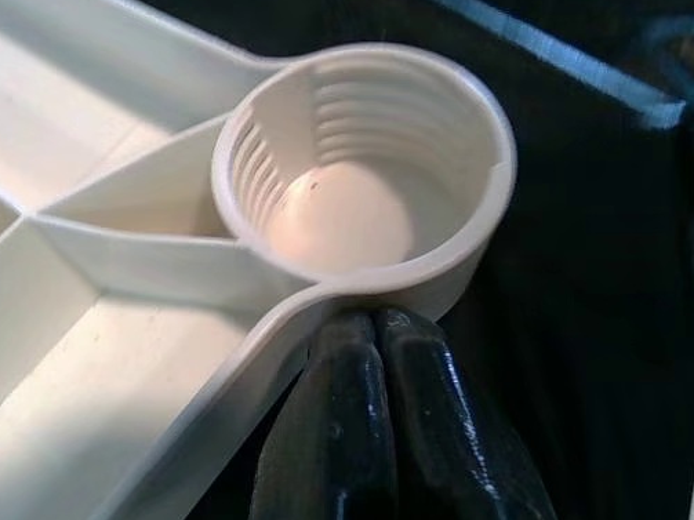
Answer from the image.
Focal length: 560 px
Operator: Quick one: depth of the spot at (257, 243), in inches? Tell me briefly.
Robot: It's 4.7 inches away.
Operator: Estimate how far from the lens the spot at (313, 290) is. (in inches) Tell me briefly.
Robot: Roughly 4.3 inches from the viewpoint.
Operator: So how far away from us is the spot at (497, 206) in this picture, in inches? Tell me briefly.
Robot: Maybe 3.7 inches.
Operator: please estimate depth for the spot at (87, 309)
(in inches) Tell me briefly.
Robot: I'd estimate 4.8 inches.
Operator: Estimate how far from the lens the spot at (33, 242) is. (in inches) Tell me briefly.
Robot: The depth is 4.6 inches.
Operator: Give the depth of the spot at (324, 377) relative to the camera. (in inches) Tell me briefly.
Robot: Roughly 2.7 inches from the viewpoint.
